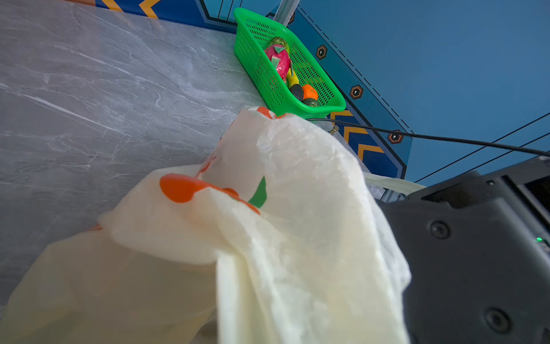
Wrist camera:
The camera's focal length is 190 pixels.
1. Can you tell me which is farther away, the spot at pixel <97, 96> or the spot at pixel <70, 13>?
Seen from the camera, of the spot at pixel <97, 96> and the spot at pixel <70, 13> the further one is the spot at pixel <70, 13>.
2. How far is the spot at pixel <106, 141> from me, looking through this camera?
From the viewpoint of this photo, the spot at pixel <106, 141> is 28.7 cm away.
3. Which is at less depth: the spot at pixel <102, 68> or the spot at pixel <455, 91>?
Between the spot at pixel <102, 68> and the spot at pixel <455, 91>, the one that comes first in depth is the spot at pixel <102, 68>.
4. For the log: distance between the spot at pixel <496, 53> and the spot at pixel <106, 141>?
The spot at pixel <106, 141> lies at a distance from the spot at pixel <496, 53> of about 85.4 cm.
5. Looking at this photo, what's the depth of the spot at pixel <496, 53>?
The spot at pixel <496, 53> appears at a camera distance of 47.4 cm.
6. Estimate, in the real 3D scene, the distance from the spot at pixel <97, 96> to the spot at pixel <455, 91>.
The direct distance between the spot at pixel <97, 96> and the spot at pixel <455, 91> works out to 83.2 cm.
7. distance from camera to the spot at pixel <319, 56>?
The spot at pixel <319, 56> is at a depth of 73.5 cm.
